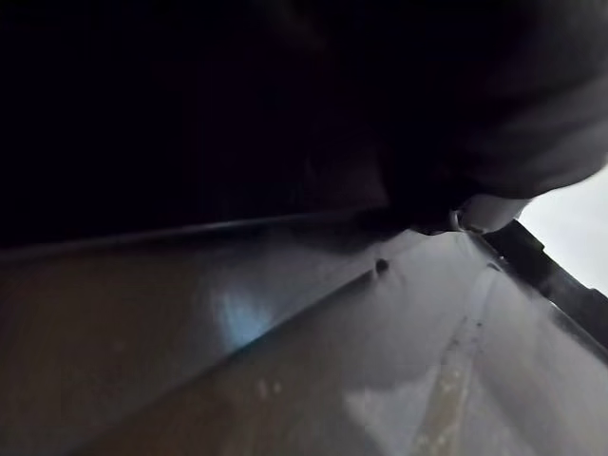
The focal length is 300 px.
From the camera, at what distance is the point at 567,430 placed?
124 mm

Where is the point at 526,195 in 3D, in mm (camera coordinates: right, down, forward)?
(65, -15, 90)

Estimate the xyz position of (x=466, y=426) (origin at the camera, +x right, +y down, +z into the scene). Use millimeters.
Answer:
(51, 59, 97)

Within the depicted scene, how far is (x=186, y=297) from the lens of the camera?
6.4cm

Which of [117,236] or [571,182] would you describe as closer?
[117,236]

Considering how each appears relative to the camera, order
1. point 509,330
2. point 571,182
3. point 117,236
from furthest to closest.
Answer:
point 509,330 → point 571,182 → point 117,236

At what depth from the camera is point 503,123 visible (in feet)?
0.231

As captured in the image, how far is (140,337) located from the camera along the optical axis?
56 mm

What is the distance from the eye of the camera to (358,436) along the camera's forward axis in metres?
0.073

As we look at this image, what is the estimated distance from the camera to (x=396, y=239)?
0.122m

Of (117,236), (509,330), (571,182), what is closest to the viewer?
(117,236)

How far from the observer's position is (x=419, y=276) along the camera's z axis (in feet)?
0.399

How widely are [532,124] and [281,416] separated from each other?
86mm

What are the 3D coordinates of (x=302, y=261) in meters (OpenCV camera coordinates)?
(-0.002, 0.005, 0.088)

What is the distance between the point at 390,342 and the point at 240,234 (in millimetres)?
57

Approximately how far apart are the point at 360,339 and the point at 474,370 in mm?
55

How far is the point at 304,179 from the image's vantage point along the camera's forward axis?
9.3 centimetres

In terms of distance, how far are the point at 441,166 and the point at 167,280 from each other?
8.2 centimetres

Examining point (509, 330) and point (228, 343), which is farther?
point (509, 330)

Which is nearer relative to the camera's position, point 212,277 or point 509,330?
point 212,277

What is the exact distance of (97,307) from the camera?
2.14 inches

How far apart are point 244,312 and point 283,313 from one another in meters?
0.011

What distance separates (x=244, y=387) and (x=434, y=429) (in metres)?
0.063
